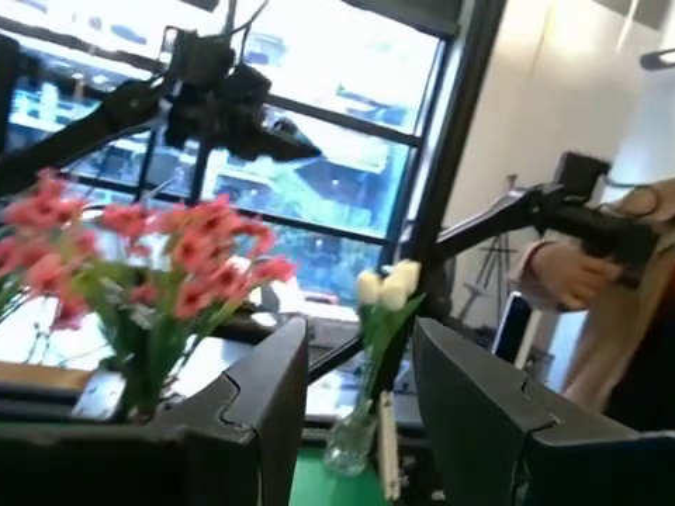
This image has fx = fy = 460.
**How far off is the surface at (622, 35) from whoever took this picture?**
About 10.9 ft

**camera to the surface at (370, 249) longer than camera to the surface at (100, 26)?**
Yes

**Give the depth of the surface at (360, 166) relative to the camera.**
About 12.0 ft

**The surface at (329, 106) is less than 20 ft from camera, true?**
Yes

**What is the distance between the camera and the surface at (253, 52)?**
About 10.8 ft

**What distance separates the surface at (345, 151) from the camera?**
About 11.8 ft

